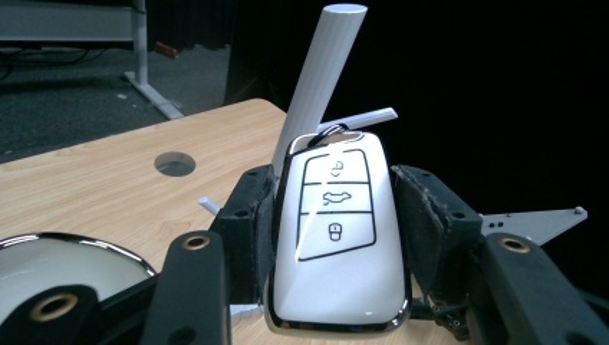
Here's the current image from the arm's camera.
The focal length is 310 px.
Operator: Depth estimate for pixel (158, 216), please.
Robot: 1.1 feet
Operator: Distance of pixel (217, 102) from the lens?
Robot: 5.7 feet
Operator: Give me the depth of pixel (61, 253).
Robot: 0.6 feet
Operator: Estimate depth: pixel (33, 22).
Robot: 4.0 feet
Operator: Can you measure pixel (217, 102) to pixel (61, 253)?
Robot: 5.4 feet
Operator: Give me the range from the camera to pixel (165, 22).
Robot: 6.3 feet
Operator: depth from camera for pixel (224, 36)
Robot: 7.5 feet
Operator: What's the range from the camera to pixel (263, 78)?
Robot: 4.0 feet
